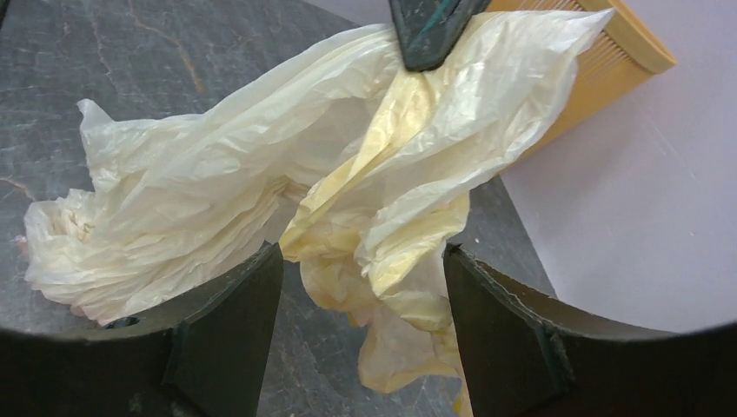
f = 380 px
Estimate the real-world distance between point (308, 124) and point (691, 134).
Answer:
Roughly 597 mm in a straight line.
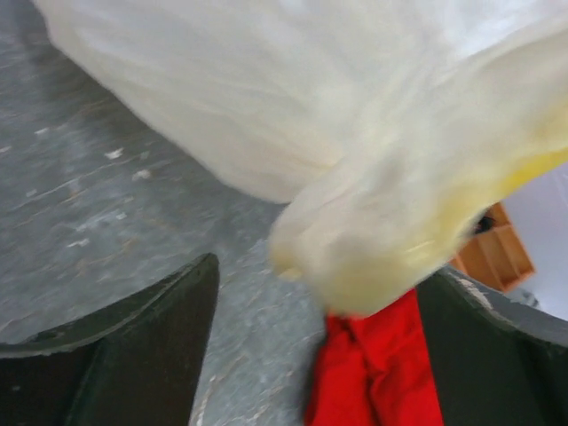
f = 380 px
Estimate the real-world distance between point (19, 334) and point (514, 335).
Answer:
Roughly 243 mm in a straight line.
